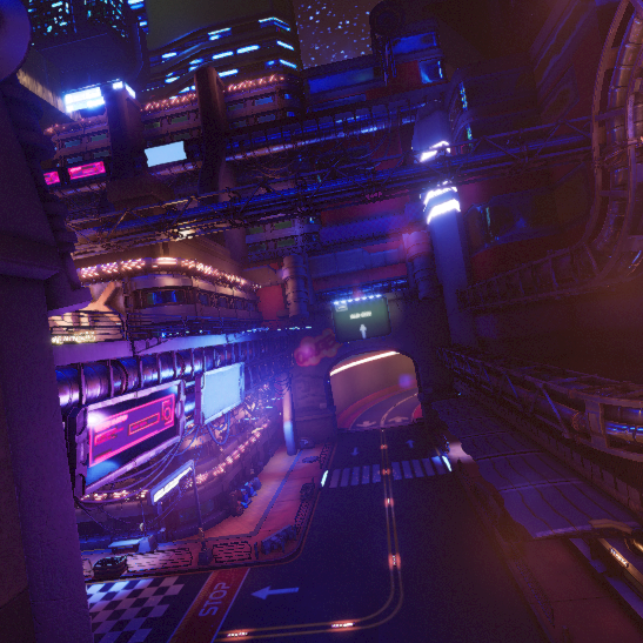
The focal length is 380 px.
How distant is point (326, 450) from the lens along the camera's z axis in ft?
152

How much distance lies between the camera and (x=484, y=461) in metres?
22.1

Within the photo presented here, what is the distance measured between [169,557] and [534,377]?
28.4 m

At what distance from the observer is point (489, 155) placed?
2421cm

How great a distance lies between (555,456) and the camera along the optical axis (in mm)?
20994

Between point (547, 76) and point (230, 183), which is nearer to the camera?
point (547, 76)

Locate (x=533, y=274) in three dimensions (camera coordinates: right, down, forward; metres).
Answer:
(14.32, -3.18, 24.81)

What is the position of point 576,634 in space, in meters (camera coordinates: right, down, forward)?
(11.17, 13.66, 16.06)

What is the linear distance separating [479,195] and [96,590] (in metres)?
47.8

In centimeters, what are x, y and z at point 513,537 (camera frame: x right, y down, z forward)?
(1158, 1303, 2228)

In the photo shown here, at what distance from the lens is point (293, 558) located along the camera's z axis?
25932mm

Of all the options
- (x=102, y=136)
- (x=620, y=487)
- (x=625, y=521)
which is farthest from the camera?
(x=102, y=136)

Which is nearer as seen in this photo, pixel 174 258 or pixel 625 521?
pixel 625 521

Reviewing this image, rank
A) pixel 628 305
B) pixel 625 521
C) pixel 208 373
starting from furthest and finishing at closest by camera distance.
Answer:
pixel 628 305
pixel 208 373
pixel 625 521

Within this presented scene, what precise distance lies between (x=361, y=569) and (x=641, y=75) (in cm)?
2859

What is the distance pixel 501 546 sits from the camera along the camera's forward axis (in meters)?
22.6

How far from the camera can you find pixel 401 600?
20.3 m

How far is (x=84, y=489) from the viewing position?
13.2 meters

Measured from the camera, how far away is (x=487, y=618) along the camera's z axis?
1799 cm

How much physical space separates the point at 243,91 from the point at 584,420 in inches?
2725

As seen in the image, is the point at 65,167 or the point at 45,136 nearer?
the point at 45,136

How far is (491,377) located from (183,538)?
90.4ft

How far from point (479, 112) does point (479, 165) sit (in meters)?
20.9
